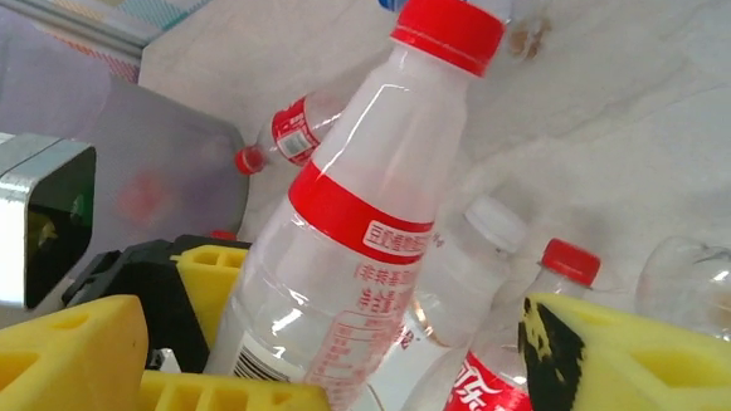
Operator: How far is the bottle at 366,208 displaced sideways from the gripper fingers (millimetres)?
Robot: Right: 11 mm.
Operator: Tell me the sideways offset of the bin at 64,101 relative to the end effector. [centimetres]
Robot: Left: 23 cm.
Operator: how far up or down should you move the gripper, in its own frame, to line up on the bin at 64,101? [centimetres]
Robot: Down: 9 cm.
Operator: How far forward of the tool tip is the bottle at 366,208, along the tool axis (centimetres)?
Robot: 5 cm.
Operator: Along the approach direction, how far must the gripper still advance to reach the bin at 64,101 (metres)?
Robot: 0.32 m.
